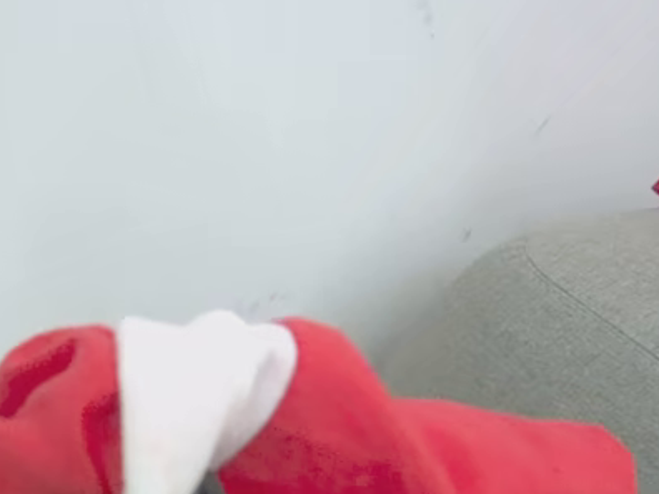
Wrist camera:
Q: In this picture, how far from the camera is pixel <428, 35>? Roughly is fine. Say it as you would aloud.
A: sixty-three centimetres
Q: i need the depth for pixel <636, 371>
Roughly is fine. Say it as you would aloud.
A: forty-nine centimetres
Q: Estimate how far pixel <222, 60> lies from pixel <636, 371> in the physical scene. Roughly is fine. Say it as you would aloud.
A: thirty centimetres
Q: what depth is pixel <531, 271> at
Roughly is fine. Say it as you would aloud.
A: fifty-seven centimetres
